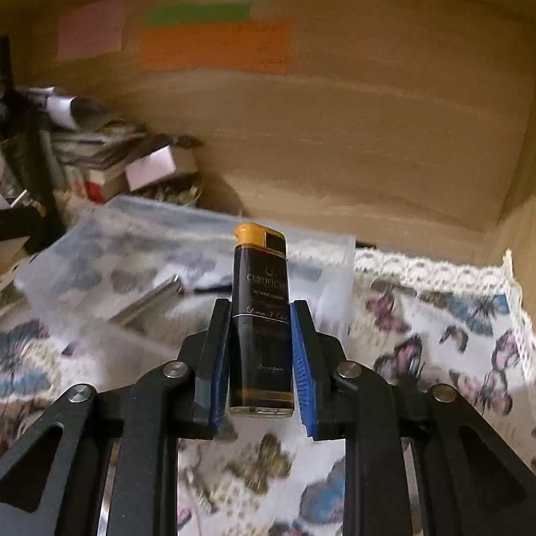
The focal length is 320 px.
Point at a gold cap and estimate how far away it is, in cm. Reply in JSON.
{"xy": [251, 235], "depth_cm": 13.2}
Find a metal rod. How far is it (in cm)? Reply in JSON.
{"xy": [148, 299], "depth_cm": 28.4}
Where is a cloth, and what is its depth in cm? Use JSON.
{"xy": [434, 330], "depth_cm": 26.6}
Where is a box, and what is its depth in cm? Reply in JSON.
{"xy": [143, 253], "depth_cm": 36.1}
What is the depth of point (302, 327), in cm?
10.0
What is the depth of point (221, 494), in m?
0.152
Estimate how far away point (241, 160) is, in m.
0.415
